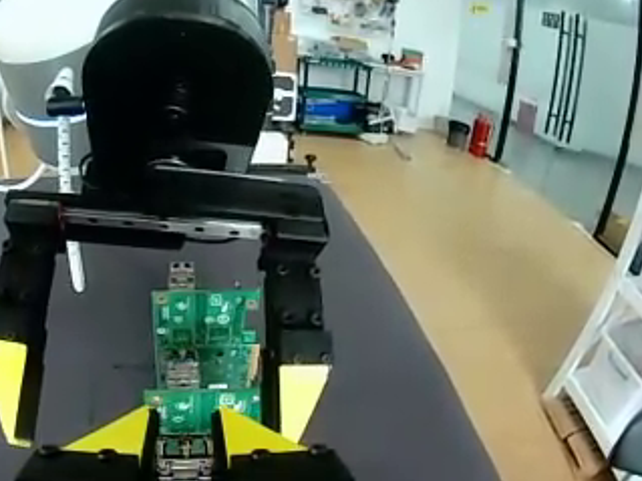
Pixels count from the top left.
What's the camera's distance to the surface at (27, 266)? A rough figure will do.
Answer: ~13 centimeters
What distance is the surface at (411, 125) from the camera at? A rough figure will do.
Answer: ~457 centimeters
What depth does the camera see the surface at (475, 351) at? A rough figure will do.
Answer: ~161 centimeters
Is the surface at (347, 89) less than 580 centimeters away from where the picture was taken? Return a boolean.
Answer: True
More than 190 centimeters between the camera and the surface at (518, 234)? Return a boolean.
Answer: True
